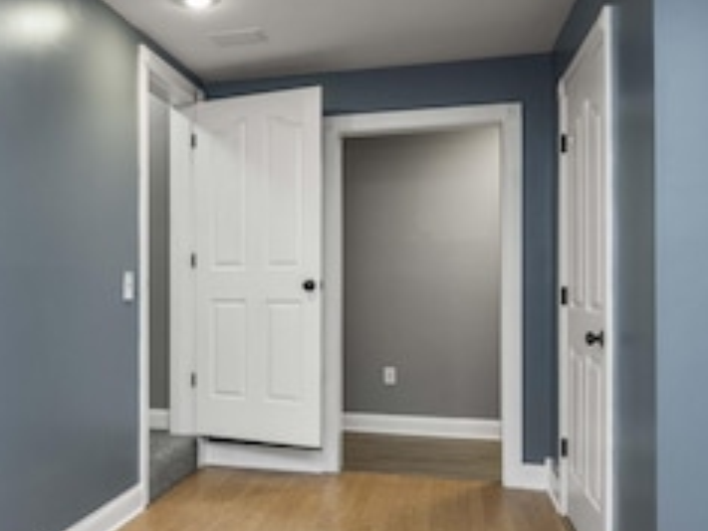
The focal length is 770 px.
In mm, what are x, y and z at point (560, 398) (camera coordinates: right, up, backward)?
(958, -668, -4069)

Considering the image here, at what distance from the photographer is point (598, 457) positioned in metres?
2.98

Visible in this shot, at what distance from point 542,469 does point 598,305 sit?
161 centimetres

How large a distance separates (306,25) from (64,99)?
1.33 meters

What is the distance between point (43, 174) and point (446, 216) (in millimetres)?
3661

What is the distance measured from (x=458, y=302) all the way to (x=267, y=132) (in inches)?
88.4

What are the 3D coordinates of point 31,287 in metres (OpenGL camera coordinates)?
(-1.14, -0.08, -2.53)

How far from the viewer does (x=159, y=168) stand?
16.3 ft

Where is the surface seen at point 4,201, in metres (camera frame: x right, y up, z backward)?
(-1.16, 0.21, -2.37)

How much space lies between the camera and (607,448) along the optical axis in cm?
276

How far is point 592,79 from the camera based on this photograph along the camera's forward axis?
307cm

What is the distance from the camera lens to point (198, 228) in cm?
434

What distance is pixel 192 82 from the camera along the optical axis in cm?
429

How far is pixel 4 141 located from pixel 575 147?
7.55 ft

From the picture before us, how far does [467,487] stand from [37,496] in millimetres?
2439

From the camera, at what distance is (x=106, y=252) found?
3104 millimetres

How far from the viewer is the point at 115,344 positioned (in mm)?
3192

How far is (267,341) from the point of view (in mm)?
4190
